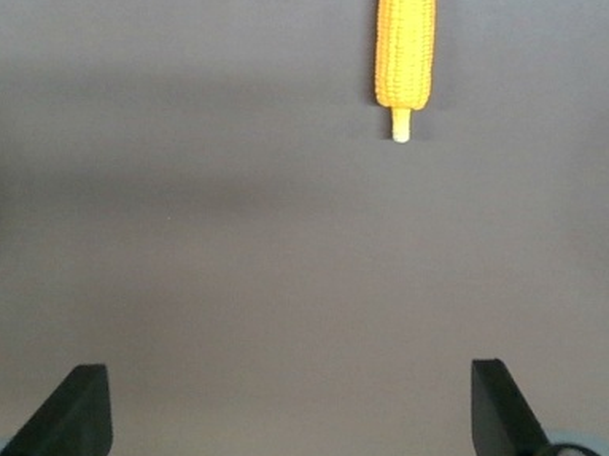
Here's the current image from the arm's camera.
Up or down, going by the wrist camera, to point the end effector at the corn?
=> up
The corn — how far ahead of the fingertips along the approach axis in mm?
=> 360
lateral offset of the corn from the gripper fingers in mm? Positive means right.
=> 73
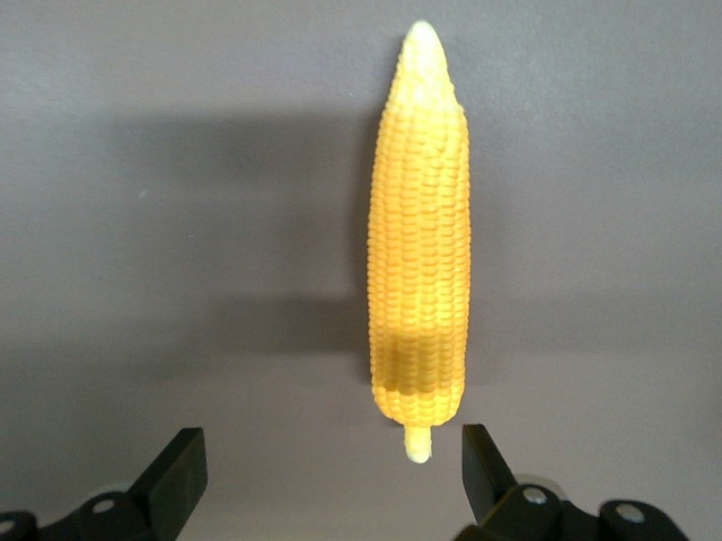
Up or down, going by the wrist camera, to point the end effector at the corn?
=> up
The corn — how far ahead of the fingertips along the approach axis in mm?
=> 31
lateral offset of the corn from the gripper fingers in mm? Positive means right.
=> 35
